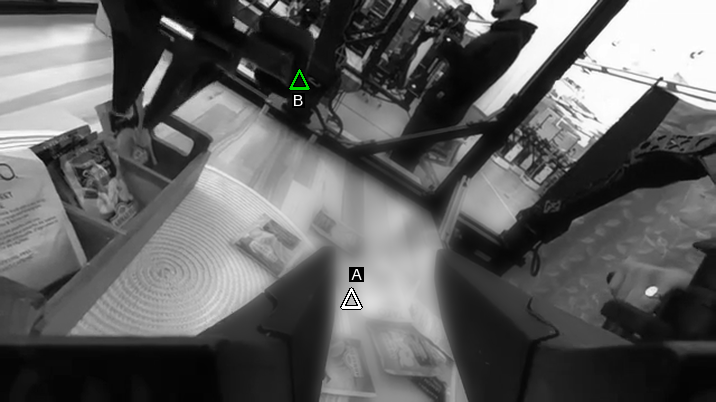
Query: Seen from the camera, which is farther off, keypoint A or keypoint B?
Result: keypoint A
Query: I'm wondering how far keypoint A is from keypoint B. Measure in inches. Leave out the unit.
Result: 9.8
